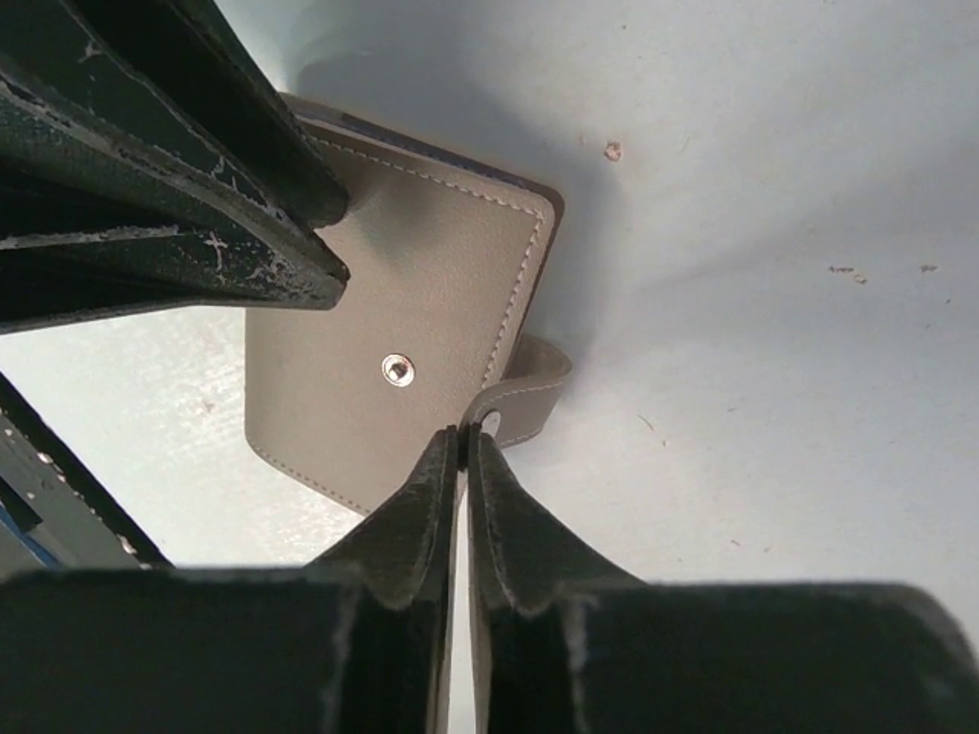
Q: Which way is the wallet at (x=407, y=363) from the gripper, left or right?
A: left
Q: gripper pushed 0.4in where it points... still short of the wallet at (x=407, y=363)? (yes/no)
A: yes
